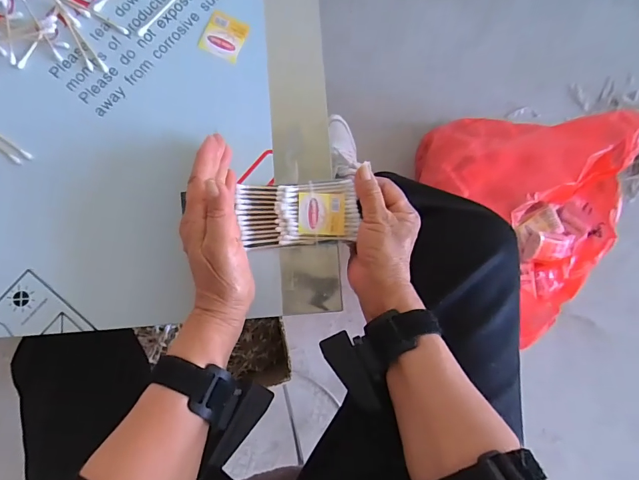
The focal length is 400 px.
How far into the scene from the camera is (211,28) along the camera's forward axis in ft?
1.27

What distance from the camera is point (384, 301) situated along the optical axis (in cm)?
34.1

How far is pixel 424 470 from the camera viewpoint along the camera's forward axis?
0.918 ft

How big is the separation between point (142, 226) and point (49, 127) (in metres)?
0.13

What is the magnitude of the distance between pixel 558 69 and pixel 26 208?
109.9 cm

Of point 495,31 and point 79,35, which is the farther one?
point 495,31

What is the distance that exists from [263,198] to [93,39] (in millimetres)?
224

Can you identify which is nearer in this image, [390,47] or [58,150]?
[58,150]

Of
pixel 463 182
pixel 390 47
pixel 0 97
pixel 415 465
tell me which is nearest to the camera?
pixel 415 465

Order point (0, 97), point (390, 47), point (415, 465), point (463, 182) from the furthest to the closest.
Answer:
point (390, 47) > point (463, 182) > point (0, 97) > point (415, 465)

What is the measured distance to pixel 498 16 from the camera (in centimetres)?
97.6

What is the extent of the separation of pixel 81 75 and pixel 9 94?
0.222 ft

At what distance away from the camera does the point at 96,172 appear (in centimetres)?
36.2

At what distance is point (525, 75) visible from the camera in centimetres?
96.8

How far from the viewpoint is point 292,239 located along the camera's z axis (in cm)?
37.4

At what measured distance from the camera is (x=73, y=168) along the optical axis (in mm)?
358

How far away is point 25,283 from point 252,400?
232 mm

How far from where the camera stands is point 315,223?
375 mm

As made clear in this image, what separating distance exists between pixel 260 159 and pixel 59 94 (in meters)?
0.20

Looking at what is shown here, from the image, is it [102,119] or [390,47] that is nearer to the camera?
[102,119]

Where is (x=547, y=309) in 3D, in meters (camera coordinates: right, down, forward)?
(0.371, 0.114, 0.696)

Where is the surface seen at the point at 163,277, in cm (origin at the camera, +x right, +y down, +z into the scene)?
(-15.2, 3.6, 37.4)

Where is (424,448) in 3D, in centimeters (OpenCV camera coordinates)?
(7.1, 14.5, 28.5)
